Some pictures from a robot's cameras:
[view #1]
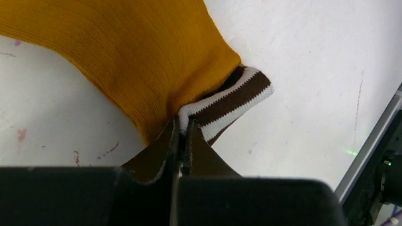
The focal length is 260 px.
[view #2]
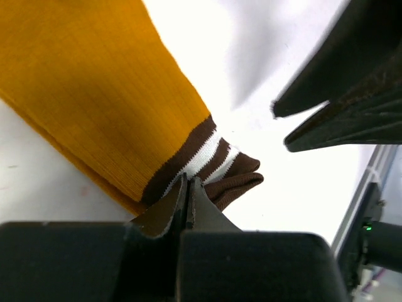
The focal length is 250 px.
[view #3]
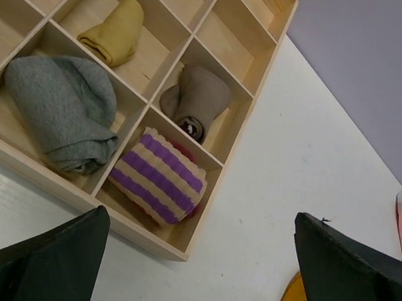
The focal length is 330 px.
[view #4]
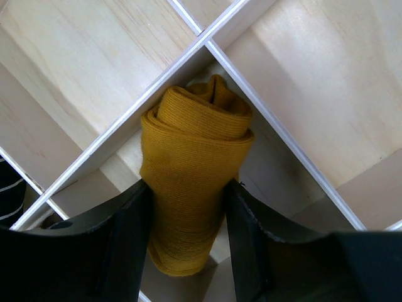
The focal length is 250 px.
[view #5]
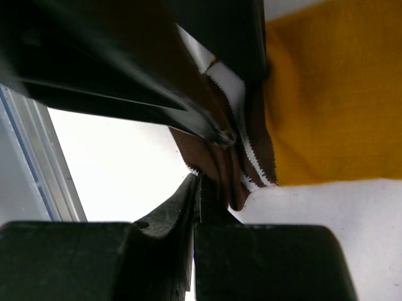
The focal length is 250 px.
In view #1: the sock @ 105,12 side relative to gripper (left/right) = Left
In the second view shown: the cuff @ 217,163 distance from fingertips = 26mm
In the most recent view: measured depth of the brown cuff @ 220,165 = 138mm
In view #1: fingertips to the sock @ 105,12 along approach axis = 25mm
